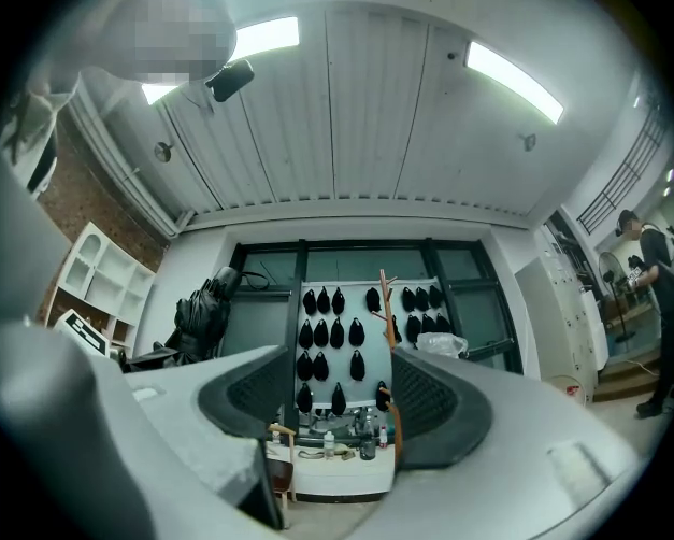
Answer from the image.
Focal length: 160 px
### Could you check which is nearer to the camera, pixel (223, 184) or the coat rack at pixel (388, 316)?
Should be the coat rack at pixel (388, 316).

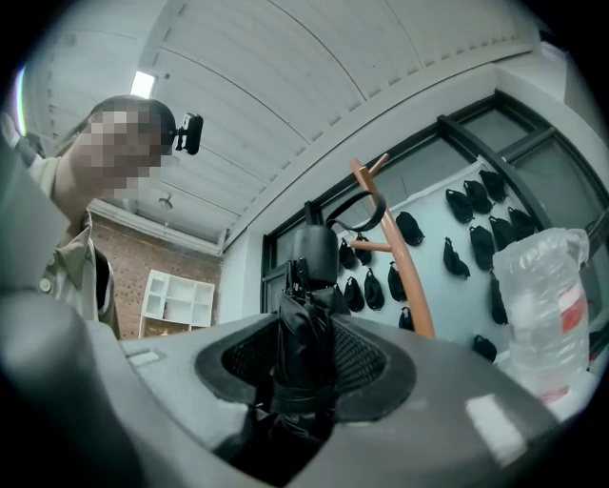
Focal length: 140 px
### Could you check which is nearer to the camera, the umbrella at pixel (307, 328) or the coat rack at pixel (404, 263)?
Should be the umbrella.

